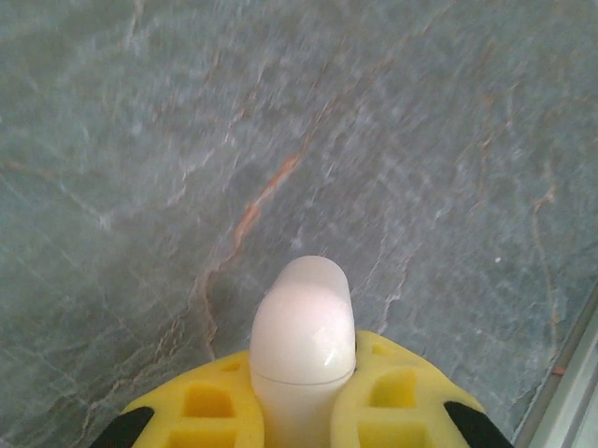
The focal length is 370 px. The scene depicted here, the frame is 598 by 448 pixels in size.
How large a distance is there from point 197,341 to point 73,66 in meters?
0.115

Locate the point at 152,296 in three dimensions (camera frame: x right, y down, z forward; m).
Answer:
(-0.052, 0.026, 0.134)

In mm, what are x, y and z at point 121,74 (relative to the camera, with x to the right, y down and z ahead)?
(-70, -61, 148)

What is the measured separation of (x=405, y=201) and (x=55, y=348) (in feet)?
0.571

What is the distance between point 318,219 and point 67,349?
11.1 centimetres

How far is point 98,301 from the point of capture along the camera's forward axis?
12.5 centimetres

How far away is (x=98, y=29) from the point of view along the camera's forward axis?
148 mm

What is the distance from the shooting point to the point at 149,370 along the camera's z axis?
0.418 ft

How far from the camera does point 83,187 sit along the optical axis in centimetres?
13.1

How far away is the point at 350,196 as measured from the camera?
189 millimetres

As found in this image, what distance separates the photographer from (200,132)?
0.519 ft

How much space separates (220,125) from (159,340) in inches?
3.66

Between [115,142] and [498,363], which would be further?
[498,363]

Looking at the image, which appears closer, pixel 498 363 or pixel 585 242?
pixel 498 363

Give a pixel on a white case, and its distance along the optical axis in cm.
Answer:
(303, 321), 7.2 cm

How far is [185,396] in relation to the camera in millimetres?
67

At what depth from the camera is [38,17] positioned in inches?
5.44

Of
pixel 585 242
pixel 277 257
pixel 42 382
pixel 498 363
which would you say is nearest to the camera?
pixel 42 382
